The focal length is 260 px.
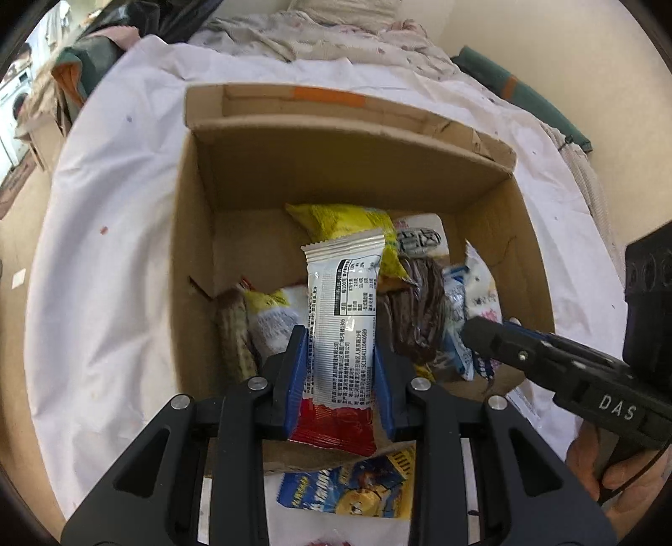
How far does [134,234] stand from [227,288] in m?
0.126

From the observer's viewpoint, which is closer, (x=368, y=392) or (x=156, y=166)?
(x=368, y=392)

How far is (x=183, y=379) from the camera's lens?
0.086 m

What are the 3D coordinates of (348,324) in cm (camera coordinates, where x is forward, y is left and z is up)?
(10.7, -0.5, -2.3)

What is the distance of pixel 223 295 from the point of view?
18.1 centimetres

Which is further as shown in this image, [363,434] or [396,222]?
[396,222]

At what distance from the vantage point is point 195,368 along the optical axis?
4.12 inches

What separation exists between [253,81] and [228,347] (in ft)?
1.756

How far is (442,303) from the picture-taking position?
0.651ft

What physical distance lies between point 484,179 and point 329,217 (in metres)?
0.158

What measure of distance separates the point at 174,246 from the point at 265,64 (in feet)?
2.112

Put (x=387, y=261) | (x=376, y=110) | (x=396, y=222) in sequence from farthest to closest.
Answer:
(x=376, y=110), (x=396, y=222), (x=387, y=261)

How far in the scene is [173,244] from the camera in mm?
97

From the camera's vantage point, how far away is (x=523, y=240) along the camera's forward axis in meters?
0.200

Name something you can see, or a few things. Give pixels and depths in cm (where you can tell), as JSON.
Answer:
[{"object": "white sheet", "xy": [105, 235]}, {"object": "open cardboard box", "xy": [336, 168], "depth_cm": 17.8}, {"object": "yellow bag", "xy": [349, 221], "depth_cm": 18.0}, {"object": "dark brown packet", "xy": [416, 319], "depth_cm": 19.5}, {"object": "blue-and-yellow wrapper", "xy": [357, 492], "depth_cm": 12.6}, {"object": "white-and-red packet", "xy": [342, 319], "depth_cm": 10.9}]

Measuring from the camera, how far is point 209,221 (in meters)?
0.182

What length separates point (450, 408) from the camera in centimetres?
6.3

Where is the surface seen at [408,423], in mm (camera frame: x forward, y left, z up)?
(64, -21, -45)
